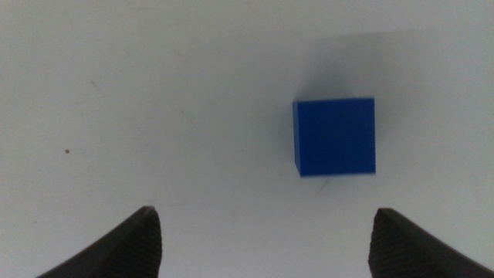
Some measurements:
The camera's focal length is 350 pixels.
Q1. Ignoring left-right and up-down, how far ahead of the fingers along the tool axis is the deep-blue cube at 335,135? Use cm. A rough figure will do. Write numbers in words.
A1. Twelve centimetres

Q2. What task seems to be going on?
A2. Reaching to pick up a cube

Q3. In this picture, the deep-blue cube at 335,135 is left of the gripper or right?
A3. Right

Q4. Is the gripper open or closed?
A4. It is open

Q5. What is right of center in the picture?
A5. It is a blue cube on a pale surface.

